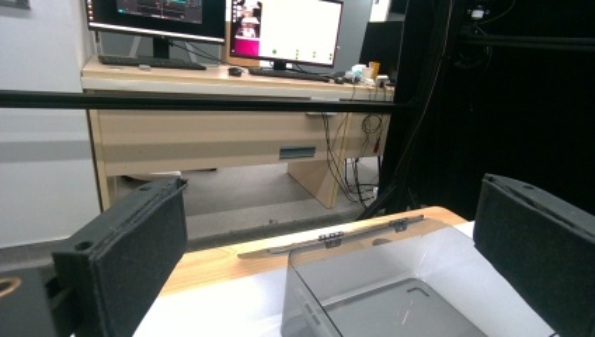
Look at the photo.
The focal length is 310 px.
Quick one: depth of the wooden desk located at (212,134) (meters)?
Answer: around 1.373 m
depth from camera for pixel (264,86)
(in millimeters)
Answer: around 1350 mm
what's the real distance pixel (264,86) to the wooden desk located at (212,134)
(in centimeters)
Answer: around 31.6 cm
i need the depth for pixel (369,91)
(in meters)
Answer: around 1.626 m
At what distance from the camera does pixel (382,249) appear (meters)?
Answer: around 0.380 m
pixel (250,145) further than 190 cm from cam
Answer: no
